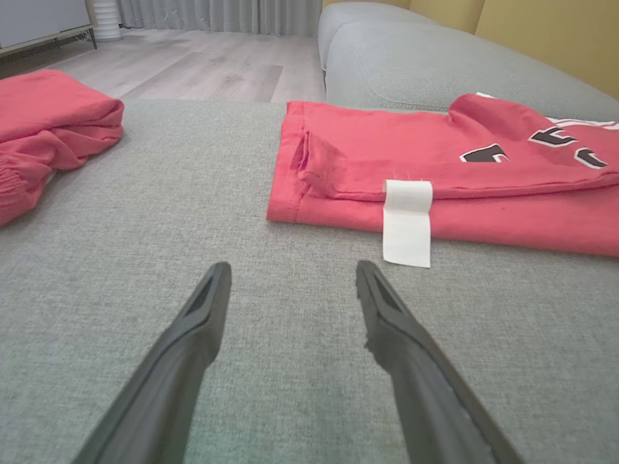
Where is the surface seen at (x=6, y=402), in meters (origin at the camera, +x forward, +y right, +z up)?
(0.108, -0.117, -0.066)

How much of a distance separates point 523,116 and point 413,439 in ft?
1.016

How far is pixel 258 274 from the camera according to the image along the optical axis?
15.9 cm

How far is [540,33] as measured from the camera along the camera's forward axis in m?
0.984

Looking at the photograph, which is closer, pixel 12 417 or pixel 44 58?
pixel 12 417

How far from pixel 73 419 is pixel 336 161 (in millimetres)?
186

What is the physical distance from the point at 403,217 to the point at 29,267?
0.666 ft

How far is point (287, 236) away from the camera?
0.180 meters

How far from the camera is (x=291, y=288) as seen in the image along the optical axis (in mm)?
154

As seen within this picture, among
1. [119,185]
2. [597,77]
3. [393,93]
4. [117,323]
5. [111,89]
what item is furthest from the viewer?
[111,89]

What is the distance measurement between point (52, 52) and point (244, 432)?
10.102ft

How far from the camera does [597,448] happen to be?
0.116 meters

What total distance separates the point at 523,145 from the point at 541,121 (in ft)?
0.081

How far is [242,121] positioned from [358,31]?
3.263ft

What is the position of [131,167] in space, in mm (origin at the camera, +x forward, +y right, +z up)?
(232, -134, 49)

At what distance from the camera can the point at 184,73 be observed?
74.23 inches

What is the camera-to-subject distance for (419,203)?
183mm

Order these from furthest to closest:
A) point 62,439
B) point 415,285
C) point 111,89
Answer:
point 111,89, point 415,285, point 62,439

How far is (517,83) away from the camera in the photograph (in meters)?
0.626

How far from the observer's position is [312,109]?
32.9cm

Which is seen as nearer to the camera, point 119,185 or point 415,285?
point 415,285

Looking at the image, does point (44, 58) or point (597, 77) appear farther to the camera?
point (44, 58)

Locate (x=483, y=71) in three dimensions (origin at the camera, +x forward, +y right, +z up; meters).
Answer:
(0.654, 0.350, 0.323)
